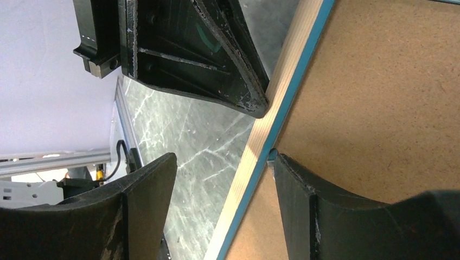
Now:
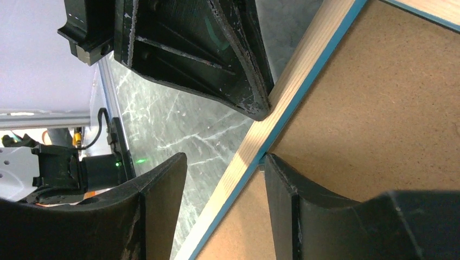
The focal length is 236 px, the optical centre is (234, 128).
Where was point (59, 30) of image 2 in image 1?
[74, 50]
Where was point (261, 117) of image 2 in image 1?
[261, 113]
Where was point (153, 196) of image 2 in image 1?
on the gripper
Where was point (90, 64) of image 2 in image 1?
[101, 77]
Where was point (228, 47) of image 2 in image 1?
[220, 48]
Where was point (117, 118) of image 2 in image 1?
[135, 149]
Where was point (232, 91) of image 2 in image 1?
[230, 91]
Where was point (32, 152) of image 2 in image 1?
[58, 185]
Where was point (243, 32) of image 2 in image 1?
[232, 33]
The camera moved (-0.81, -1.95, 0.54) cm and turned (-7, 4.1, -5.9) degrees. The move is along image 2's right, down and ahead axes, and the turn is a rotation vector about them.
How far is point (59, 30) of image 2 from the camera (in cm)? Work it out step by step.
In image 1: (74, 50)
Lens distortion: small
Corrected for the turn = (74, 50) rotated by (7, -4.1, 5.9) degrees = (50, -8)
Shift in y = -8 - 30 = -38 px
Pixels from centre = -8 - 128 = -136 px
Depth = (focal length × move down - pixels from centre × move ahead) / shift = (236 × (-1.95) - (-136) × 0.54) / (-38) = (-460.2 - (-73.44)) / (-38) = -386.76 / (-38) = 10.2 cm
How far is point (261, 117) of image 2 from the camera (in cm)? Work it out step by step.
In image 1: (261, 113)
Lens distortion: small
Corrected for the turn = (261, 113) rotated by (7, -4.1, 5.9) degrees = (247, 86)
Shift in y = 86 - 117 = -31 px
Pixels from centre = 86 - 128 = -42 px
Depth = (focal length × move down - pixels from centre × move ahead) / shift = (236 × (-1.95) - (-42) × 0.54) / (-31) = (-460.2 - (-22.68)) / (-31) = -437.52 / (-31) = 14.1 cm
